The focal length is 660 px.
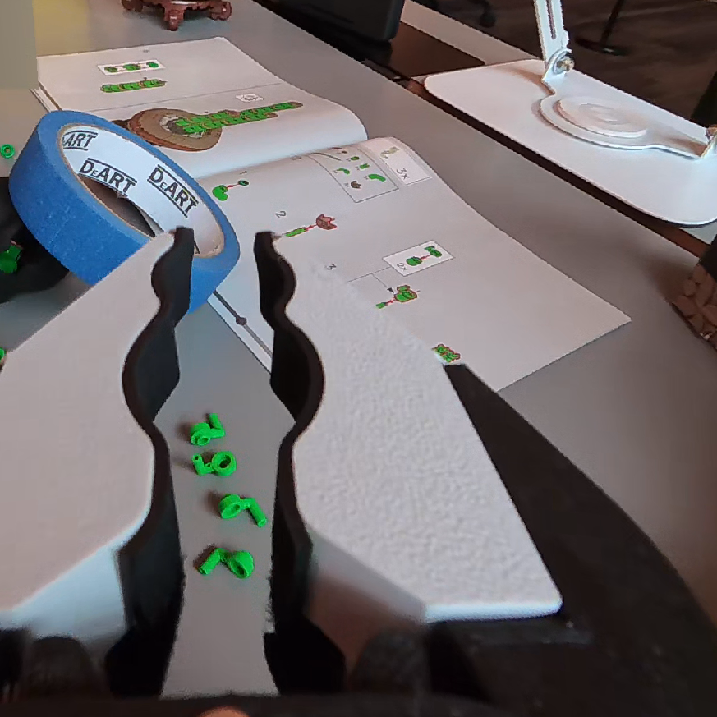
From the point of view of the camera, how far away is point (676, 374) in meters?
0.321

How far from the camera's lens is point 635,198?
1.413 ft

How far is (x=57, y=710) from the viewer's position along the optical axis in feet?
0.171

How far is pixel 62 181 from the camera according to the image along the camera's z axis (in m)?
0.213

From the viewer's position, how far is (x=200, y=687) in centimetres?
17.9

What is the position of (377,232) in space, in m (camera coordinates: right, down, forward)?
(0.007, -0.068, 0.351)

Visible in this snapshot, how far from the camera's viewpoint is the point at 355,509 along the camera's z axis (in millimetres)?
77

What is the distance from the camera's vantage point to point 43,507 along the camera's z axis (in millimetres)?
71

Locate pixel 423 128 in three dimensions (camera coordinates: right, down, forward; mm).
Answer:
(42, -161, 459)

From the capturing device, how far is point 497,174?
1.408ft

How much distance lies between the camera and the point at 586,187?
44.4 centimetres

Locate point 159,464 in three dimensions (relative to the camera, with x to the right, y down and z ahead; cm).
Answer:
(-2.4, 1.3, 7.9)
